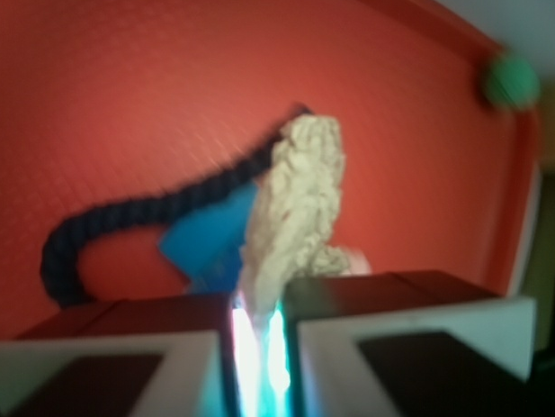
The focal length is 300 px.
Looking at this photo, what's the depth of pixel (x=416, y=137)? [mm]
Roughly 206 mm.
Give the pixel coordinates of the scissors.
Not in the image.
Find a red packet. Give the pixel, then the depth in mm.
Can't see any red packet.
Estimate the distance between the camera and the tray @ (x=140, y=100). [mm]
Roughly 157 mm.
